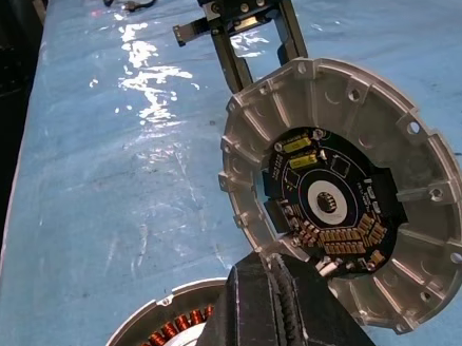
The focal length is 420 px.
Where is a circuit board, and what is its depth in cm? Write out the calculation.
Location: (332, 200)
Edges: (270, 158), (394, 245)
Apparent span = sqrt((394 - 270)**2 + (245 - 158)**2) = 151 px
Actual span ~ 5.0 cm
Depth = focal length * actual span / apparent span = 420 * 5.0 / 151 = 13.9 cm
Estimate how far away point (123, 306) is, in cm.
22.3
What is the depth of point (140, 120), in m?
0.380
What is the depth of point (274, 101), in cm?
12.7
